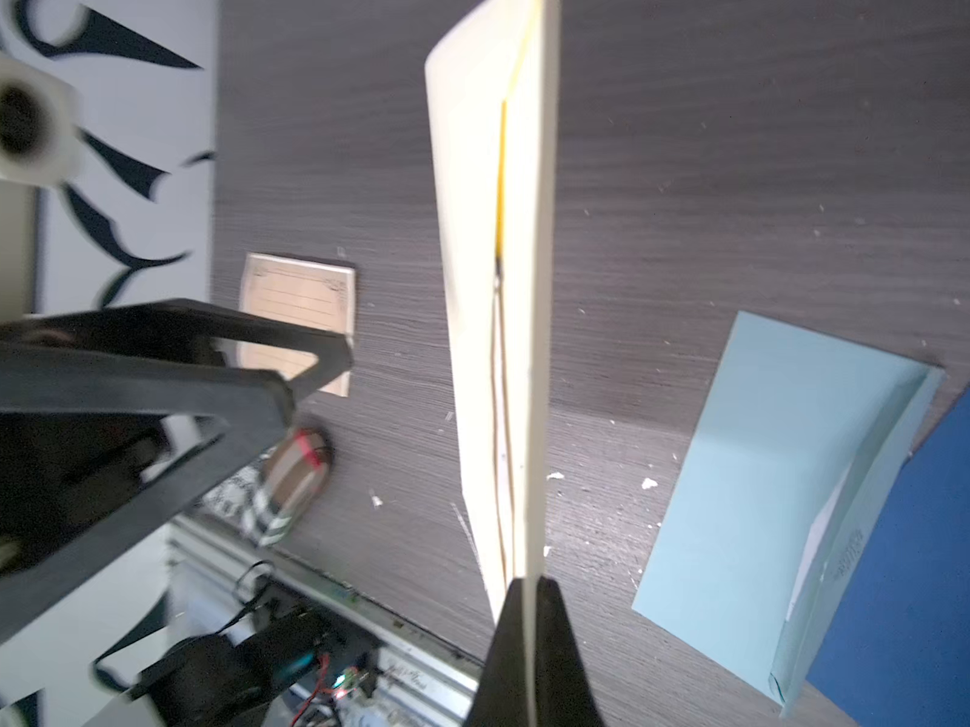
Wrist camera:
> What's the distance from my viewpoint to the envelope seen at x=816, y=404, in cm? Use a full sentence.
Relative to the camera, the envelope seen at x=816, y=404 sits at a depth of 25.2 cm.
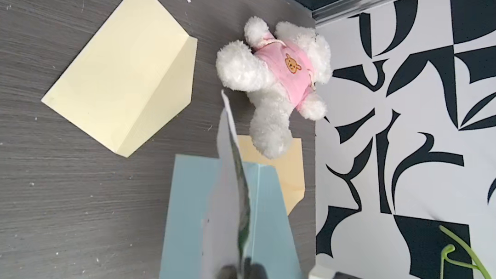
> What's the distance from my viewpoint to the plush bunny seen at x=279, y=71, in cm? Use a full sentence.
Relative to the camera, the plush bunny seen at x=279, y=71 sits at a depth of 55.9 cm.
